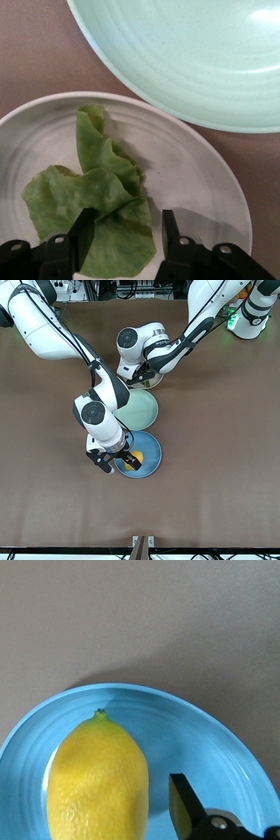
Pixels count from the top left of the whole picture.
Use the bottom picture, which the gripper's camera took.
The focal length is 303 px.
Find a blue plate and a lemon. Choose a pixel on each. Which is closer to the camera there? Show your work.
Blue plate: at (216, 754), depth ~ 18.2 cm
Lemon: at (99, 785), depth ~ 15.0 cm
Depths: 15.0 < 18.2
Answer: lemon
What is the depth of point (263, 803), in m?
0.171
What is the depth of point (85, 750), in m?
0.161
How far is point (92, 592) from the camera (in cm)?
20.9
